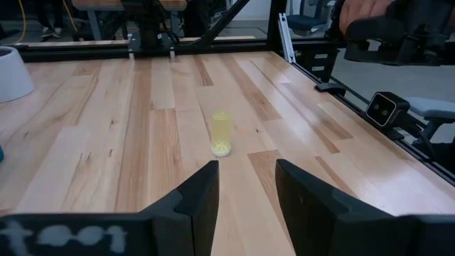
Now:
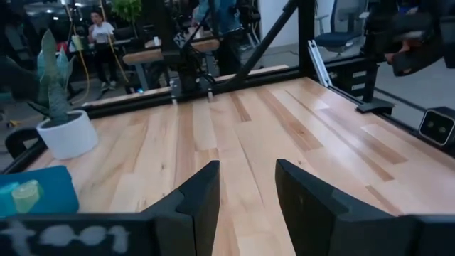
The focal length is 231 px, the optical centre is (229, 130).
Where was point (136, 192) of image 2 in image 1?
[79, 146]
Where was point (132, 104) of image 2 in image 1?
[80, 52]
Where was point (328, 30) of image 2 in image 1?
[297, 13]
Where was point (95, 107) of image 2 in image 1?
[31, 48]
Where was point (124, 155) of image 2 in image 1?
[66, 106]
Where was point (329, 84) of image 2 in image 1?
[293, 61]
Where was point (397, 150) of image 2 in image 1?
[346, 127]
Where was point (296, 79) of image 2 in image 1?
[262, 51]
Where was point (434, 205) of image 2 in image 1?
[368, 175]
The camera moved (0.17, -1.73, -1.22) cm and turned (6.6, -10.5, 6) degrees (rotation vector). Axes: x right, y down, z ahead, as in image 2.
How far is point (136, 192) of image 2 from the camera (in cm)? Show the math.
Same point in image 1: (79, 146)
Lens distortion: small
With the camera's turn undone = (79, 146) rotated by (-6.6, 10.5, -6) degrees = (135, 183)
Shift in y = 183 - 192 = -9 px, too small to triangulate
Estimated depth: about 35.6 cm
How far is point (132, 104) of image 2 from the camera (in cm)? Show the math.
Same point in image 1: (80, 52)
Lens distortion: small
With the camera's turn undone = (80, 52) rotated by (-6.6, 10.5, -6) degrees = (132, 98)
Shift in y = 98 - 104 = -6 px, too small to triangulate
Estimated depth: about 68.8 cm
